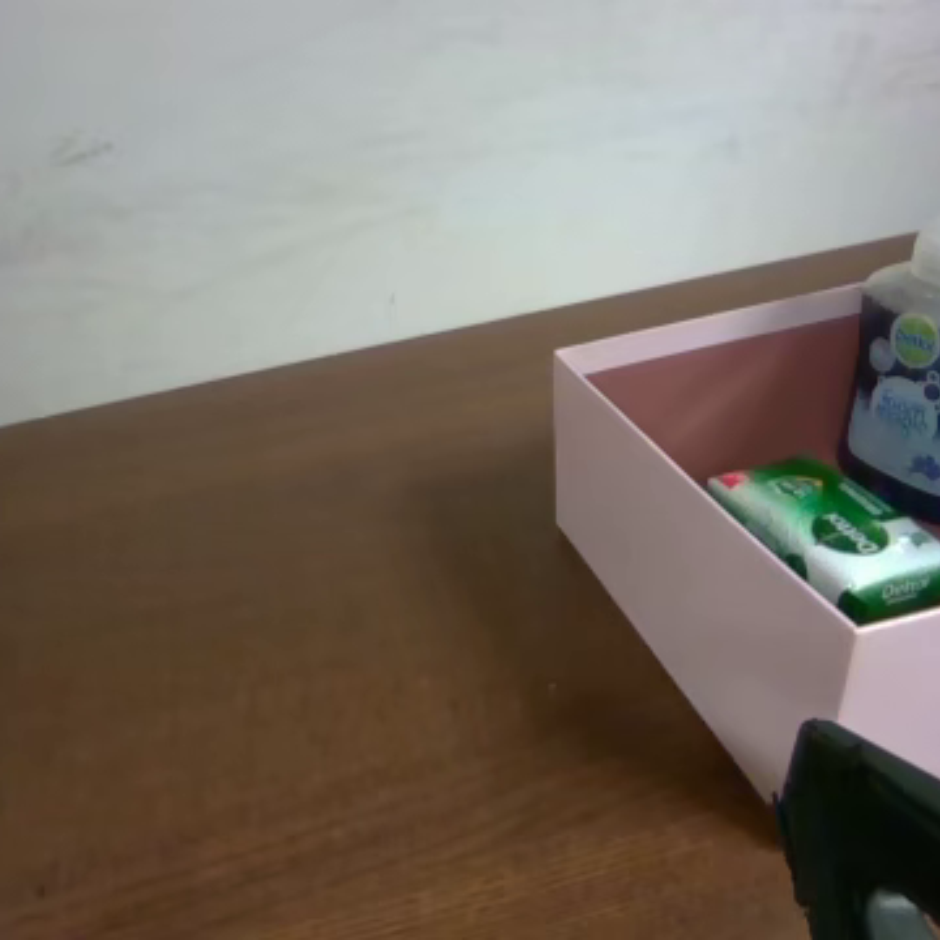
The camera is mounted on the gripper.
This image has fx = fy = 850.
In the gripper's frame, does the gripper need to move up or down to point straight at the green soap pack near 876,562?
You'd move down.
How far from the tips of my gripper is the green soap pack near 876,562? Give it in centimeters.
It's 29.4 cm.
